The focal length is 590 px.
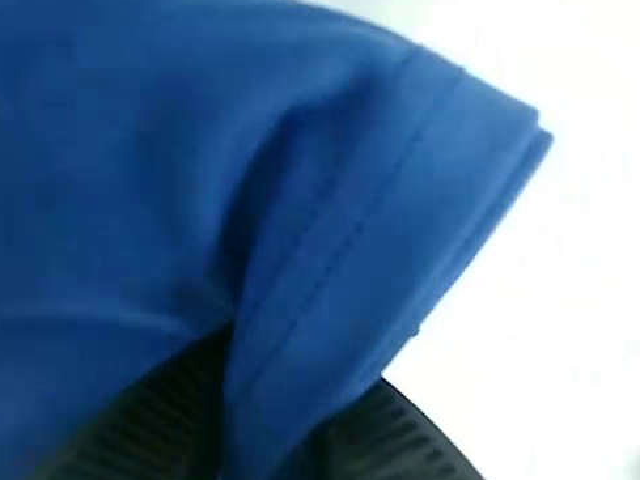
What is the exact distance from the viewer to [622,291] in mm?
154

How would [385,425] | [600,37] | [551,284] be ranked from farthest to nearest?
[551,284]
[600,37]
[385,425]

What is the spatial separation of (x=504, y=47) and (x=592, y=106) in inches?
0.96

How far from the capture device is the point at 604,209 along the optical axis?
14.4 cm

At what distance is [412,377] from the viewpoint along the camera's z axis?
0.164 m

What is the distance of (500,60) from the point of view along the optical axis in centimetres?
12.9

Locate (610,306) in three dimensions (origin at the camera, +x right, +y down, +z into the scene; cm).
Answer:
(7.5, 1.7, 15.5)

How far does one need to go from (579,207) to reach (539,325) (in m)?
0.033

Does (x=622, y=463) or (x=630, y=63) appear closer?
(x=630, y=63)

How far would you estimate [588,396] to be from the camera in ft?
0.548

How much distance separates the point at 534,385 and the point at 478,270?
1.60 inches

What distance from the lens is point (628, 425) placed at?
0.171 m

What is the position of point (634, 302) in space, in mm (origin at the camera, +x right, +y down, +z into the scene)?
(81, 16, 155)

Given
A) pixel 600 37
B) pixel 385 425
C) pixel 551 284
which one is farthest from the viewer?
pixel 551 284

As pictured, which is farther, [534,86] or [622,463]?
[622,463]

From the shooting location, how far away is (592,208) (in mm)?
144

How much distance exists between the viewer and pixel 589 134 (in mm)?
136

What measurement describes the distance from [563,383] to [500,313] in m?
0.030

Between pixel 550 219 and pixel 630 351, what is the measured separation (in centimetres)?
4.7

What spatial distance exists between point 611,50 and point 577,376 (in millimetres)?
86

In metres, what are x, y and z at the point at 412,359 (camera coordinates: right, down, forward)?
(0.025, 0.033, 0.162)

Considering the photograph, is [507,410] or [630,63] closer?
[630,63]

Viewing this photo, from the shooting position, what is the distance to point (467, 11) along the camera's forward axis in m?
0.125
